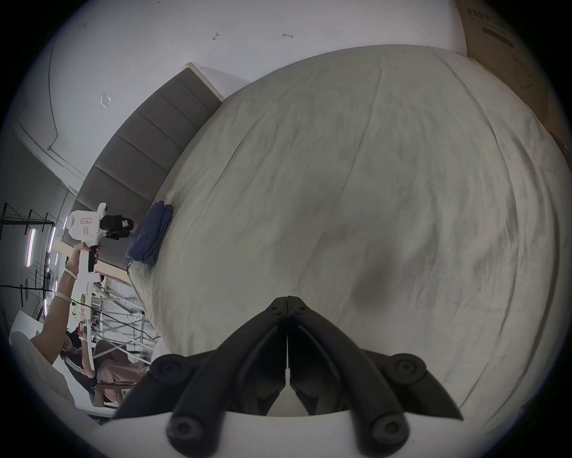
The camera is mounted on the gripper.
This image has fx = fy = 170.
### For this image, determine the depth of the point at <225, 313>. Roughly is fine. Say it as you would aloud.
Nineteen centimetres.

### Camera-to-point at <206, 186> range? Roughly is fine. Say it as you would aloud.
Thirty-four centimetres.

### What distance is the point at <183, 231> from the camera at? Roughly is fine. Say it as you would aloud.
Thirty-one centimetres.

